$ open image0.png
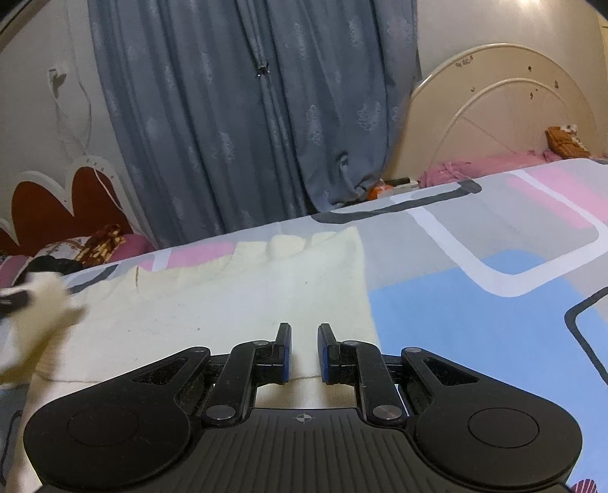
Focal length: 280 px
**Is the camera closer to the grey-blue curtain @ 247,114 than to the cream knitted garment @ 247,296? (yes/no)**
No

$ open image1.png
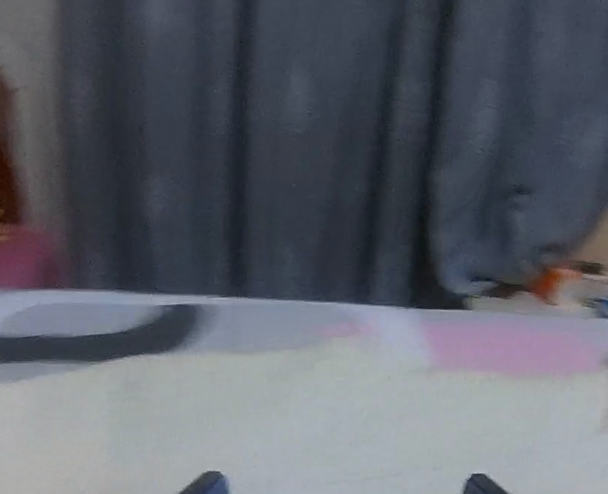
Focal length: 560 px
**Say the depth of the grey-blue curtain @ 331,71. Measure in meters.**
About 1.064 meters

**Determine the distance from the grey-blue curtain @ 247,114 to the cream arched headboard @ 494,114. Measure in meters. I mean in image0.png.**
About 1.171 meters

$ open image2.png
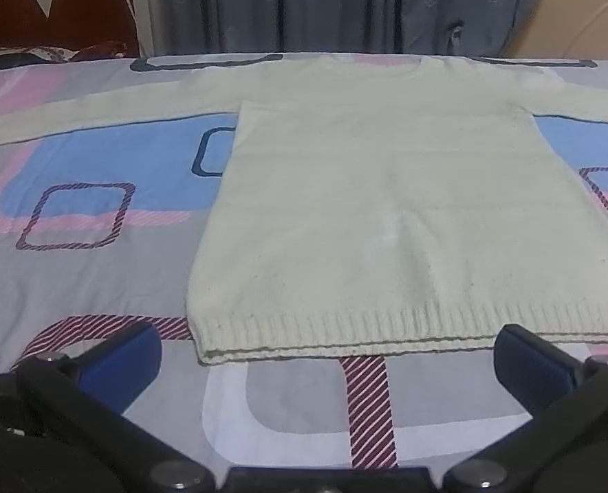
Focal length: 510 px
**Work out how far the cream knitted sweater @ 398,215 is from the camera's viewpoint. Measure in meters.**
About 0.469 meters

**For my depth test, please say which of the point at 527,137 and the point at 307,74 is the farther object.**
The point at 307,74

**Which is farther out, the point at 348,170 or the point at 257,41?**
The point at 257,41

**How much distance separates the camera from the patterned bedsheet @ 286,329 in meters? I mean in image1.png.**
About 0.271 meters

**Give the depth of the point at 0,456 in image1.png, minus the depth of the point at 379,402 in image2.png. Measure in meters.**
-0.143 meters

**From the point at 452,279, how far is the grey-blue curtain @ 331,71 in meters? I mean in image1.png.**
About 0.486 meters

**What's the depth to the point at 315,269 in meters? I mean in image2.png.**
About 0.422 meters

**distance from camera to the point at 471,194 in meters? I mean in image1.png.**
About 1.083 meters

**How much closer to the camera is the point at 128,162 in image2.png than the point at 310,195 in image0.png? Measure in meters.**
0.558 meters

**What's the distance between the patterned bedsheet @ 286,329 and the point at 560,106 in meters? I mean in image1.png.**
About 0.965 meters

